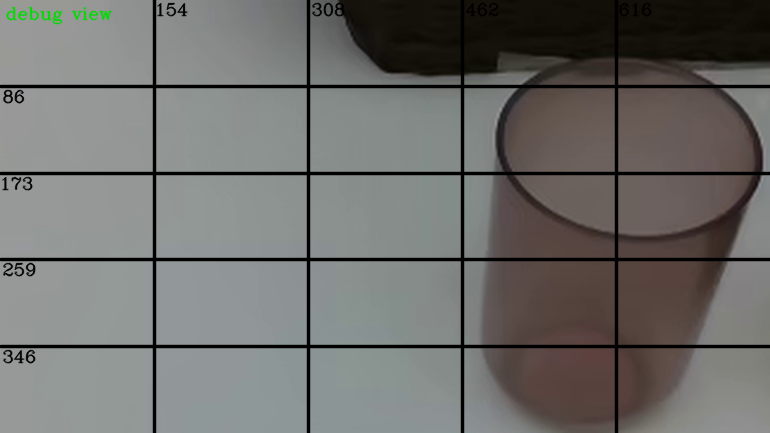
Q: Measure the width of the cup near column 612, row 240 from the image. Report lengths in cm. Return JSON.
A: {"answer_cm": 6.4}
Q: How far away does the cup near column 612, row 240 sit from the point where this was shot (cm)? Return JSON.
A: {"answer_cm": 35.5}
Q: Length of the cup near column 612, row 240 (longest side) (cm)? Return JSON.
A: {"answer_cm": 10.8}
